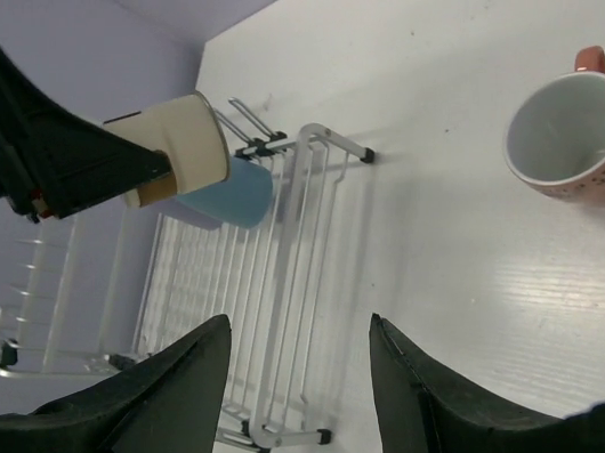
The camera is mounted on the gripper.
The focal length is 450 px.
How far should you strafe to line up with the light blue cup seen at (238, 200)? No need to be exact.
left by 80 mm

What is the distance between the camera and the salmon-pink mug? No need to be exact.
307 mm

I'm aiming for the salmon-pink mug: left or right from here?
right

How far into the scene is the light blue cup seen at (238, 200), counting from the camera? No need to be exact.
490 mm

